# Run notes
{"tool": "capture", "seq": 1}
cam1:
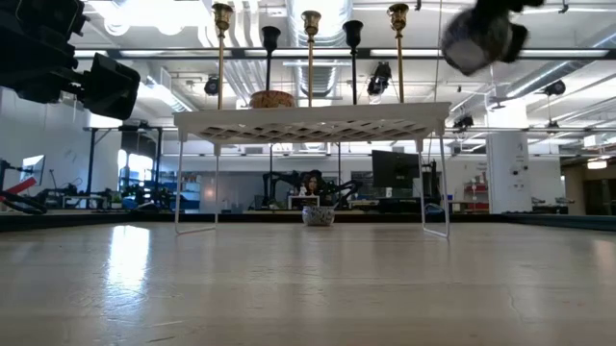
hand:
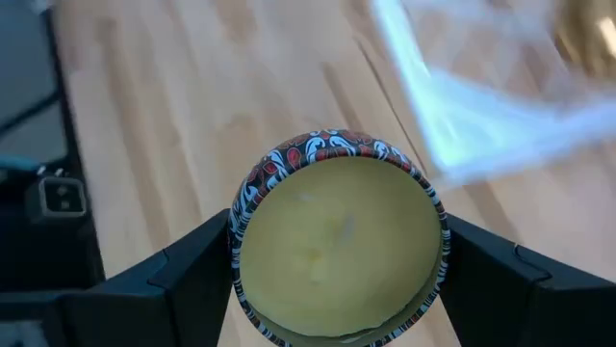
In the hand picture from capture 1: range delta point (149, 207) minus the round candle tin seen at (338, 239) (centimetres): 27
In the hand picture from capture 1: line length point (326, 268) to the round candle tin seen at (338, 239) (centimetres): 1
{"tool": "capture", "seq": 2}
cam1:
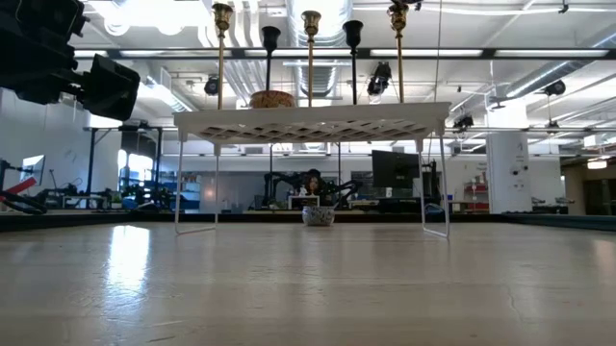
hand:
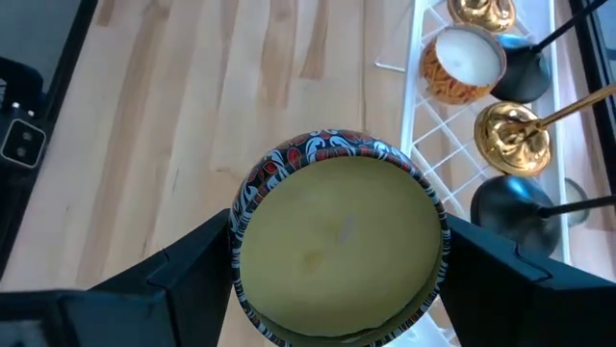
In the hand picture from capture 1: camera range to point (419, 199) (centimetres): 9
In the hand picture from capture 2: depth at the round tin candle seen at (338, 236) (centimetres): 9
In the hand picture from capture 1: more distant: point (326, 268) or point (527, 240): point (527, 240)
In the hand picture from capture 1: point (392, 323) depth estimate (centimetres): 9
